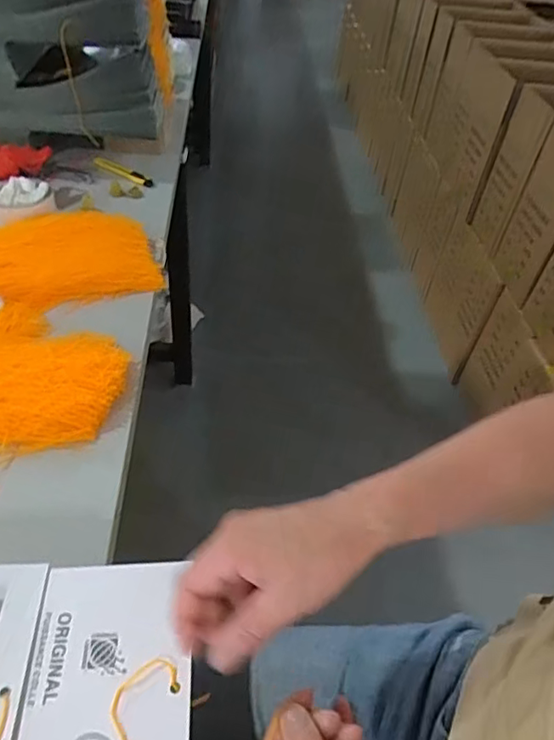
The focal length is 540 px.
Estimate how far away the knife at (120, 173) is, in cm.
89.3
